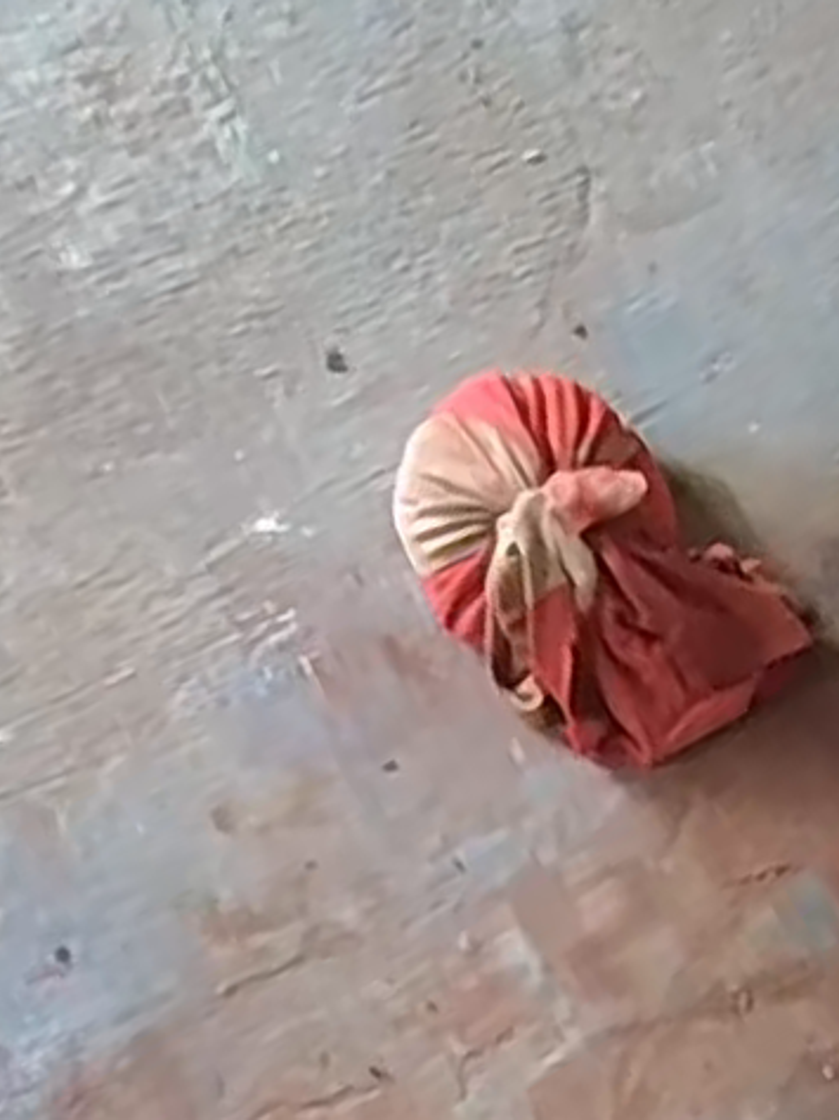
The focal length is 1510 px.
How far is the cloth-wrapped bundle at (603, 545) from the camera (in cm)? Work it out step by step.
Edges: (436, 404), (739, 720)
Physical size ≈ 24.8 cm
Size in pixels = √((739 − 436)² + (720 − 404)²) = 438 px
Distance = focal length × physical size / size in pixels = 1510 × 24.8 / 438 = 85.5 cm
